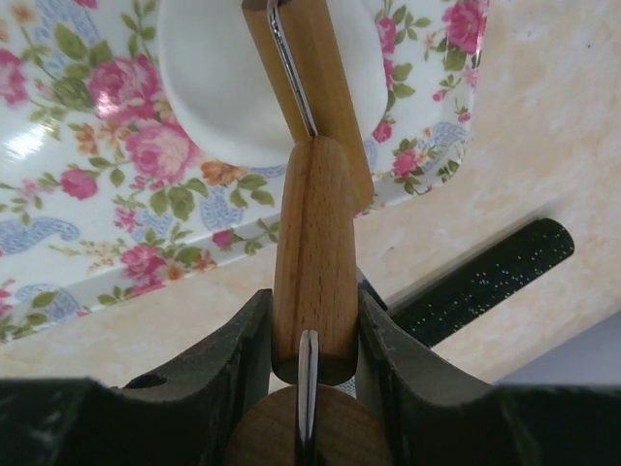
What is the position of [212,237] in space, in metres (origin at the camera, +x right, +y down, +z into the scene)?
(-0.054, 0.002, 0.238)

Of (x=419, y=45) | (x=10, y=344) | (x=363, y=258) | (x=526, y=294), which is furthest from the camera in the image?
(x=526, y=294)

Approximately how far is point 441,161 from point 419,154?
20 mm

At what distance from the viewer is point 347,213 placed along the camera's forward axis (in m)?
0.147

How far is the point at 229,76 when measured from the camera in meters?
0.178

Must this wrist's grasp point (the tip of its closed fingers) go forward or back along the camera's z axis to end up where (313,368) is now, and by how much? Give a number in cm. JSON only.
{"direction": "back", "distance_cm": 5.4}

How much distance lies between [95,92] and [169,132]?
3.3 cm

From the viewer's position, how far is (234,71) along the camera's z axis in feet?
0.581

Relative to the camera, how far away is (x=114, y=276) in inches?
8.92

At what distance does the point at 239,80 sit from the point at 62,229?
110 millimetres

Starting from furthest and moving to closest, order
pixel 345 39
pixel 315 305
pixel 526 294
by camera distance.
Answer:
pixel 526 294 > pixel 345 39 > pixel 315 305

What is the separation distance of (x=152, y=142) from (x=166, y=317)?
0.124 metres

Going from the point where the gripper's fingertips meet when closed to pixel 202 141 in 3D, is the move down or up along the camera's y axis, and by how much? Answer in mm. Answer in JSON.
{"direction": "up", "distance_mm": 64}

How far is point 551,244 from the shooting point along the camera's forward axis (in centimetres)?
33.6

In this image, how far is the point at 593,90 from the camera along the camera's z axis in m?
0.283

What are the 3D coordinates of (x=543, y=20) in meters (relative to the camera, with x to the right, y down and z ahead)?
(0.132, -0.120, 0.232)

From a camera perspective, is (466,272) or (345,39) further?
(466,272)

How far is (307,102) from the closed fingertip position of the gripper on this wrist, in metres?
0.074

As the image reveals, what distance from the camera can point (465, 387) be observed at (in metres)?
0.066

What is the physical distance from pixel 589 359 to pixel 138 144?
0.697m

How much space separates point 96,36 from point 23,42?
0.078 feet

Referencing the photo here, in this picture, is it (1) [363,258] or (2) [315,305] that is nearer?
(2) [315,305]

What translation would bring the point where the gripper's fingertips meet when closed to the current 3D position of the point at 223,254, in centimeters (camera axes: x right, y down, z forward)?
(-5.0, -0.9, 9.0)

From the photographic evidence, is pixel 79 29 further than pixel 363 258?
No

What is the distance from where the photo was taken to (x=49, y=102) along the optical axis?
166 mm

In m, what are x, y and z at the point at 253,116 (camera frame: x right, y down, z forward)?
(-0.026, -0.053, 0.193)

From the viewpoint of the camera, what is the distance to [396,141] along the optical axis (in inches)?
9.65
